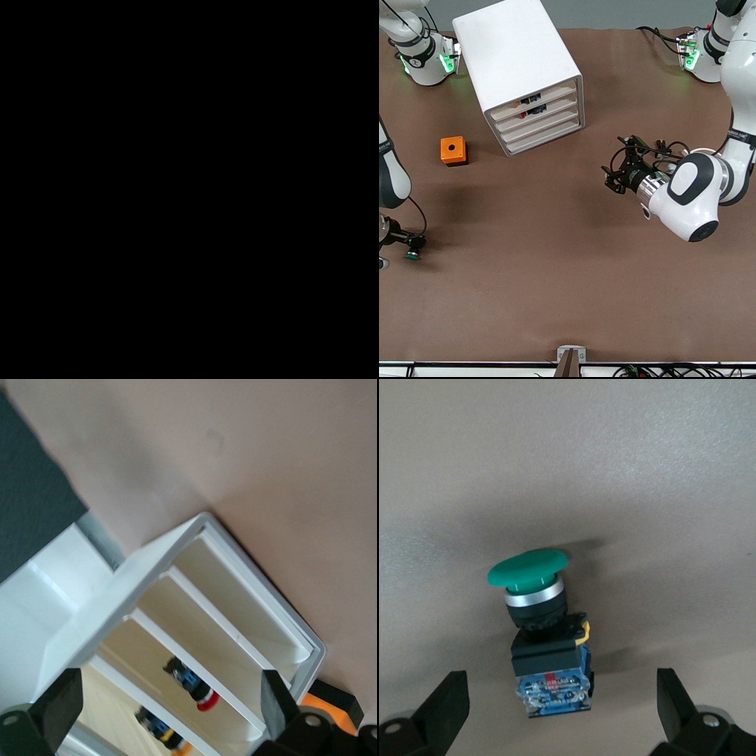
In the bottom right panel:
Camera view: the button at (540, 633) left or right of the gripper? left
How much do I need to move up or down, in my own frame, to center the gripper on the button at (540, 633)? (Unit: mm) 25 up
